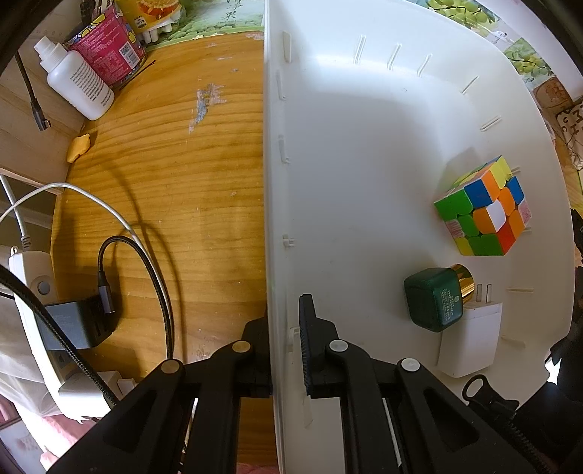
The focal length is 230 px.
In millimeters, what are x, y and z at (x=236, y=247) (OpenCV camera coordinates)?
(-78, 15, 321)

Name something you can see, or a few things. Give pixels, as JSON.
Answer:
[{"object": "gold cap", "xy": [465, 283]}, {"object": "colourful puzzle cube", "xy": [484, 209]}, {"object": "white plastic bin", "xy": [273, 179]}, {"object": "white plug adapter", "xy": [469, 341]}, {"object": "white bottle", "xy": [78, 81]}]

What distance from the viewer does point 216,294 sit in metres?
0.313

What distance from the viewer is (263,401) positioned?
11.47 inches

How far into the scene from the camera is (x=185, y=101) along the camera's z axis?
34.1 centimetres

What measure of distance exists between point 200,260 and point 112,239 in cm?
15.5

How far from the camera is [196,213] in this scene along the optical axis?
1.060ft

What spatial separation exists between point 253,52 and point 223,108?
0.545 feet

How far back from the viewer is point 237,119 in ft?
1.117

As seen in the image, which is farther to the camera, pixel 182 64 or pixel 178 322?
pixel 182 64

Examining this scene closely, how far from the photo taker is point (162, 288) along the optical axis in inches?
11.97

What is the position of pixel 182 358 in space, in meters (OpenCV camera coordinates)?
(-0.173, 0.192, 0.298)

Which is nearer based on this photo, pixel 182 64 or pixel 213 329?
pixel 213 329

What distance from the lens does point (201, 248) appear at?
318 mm

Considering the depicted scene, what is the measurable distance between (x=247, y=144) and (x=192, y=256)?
190 millimetres

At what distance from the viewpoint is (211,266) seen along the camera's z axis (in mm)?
317

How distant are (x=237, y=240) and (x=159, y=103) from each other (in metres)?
0.323

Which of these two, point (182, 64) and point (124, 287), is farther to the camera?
point (182, 64)
